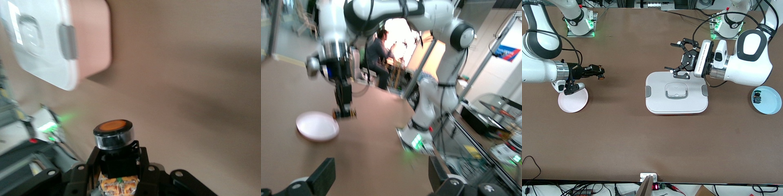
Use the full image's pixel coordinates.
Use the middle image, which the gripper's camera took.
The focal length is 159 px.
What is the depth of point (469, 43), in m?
0.636
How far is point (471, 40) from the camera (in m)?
0.636
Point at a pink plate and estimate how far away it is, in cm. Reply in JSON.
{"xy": [317, 126], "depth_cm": 74.0}
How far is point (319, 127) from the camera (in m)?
0.742
